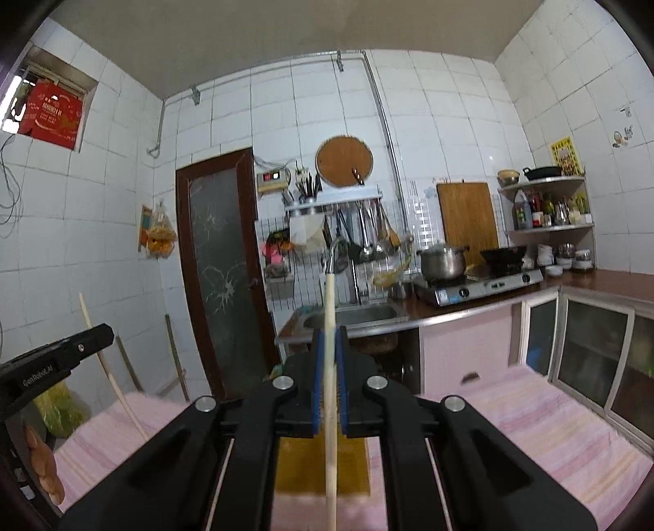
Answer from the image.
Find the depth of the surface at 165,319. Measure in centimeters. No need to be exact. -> 165 cm
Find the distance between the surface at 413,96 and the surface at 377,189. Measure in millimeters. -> 866 mm
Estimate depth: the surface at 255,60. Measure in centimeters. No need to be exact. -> 143 cm
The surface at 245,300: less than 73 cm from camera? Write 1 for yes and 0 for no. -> 0
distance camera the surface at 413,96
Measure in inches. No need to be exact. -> 59 in
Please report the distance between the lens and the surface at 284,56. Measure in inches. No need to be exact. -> 57 in
